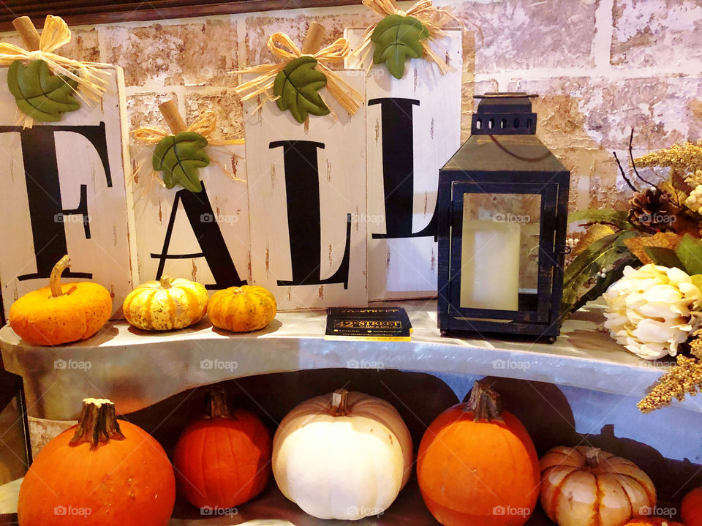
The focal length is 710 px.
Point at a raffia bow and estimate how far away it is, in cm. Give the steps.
Pixel: (292, 53)
Opposite edges: (235, 71), (360, 94)
Apparent span = √((360 - 235)² + (94 - 71)²) = 127 px
Actual span ≈ 14.4 cm
Depth = focal length × actual span / apparent span = 710 × 14.4 / 127 = 80.5 cm
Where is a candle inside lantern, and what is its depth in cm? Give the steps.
Pixel: (490, 265)
Opposite edges: (489, 221), (491, 308)
Apparent span = √((491 - 489)² + (308 - 221)²) = 87 px
Actual span ≈ 9.1 cm
Depth = focal length × actual span / apparent span = 710 × 9.1 / 87 = 74.3 cm
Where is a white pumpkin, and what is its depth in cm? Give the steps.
Pixel: (341, 455)
Opposite edges: (273, 462), (412, 449)
Apparent span = √((412 - 273)² + (462 - 449)²) = 140 px
Actual span ≈ 15.9 cm
Depth = focal length × actual span / apparent span = 710 × 15.9 / 140 = 80.6 cm
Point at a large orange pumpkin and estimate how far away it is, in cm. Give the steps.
Pixel: (223, 457)
Opposite edges: (207, 505), (239, 409)
Apparent span = √((239 - 207)² + (505 - 409)²) = 101 px
Actual span ≈ 12.1 cm
Depth = focal length × actual span / apparent span = 710 × 12.1 / 101 = 85.1 cm
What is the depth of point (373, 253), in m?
0.871
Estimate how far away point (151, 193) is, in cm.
84.2
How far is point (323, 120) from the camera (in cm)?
81.9
